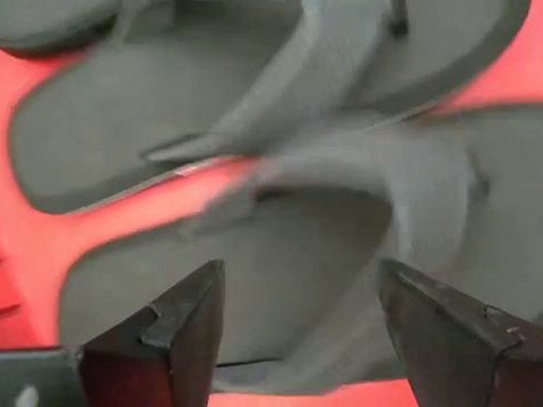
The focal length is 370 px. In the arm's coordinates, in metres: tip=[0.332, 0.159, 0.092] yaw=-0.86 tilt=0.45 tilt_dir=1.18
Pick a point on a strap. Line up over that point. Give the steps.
Strap: at (304, 83)
Where the gripper would land: (323, 252)
Error right in the picture ≈ -0.005 m
Error up in the picture ≈ 0.078 m
Picture right, in the arm's axes = (cos(yaw), sin(yaw)) = (cos(-0.86), sin(-0.86)) = (0.652, -0.758)
Picture up, in the arm's axes = (-sin(yaw), cos(yaw)) = (0.758, 0.652)
Move = error right * picture right + error up * picture up = -0.005 * (0.652, -0.758) + 0.078 * (0.758, 0.652) = (0.056, 0.055) m
Target = tip + move = (0.332, 0.159) + (0.056, 0.055) = (0.388, 0.214) m
Distance to move = sqrt(0.056^2 + 0.055^2) = 0.078 m
Already lined up (within 0.02 m)? 0.078 >= 0.02, so no
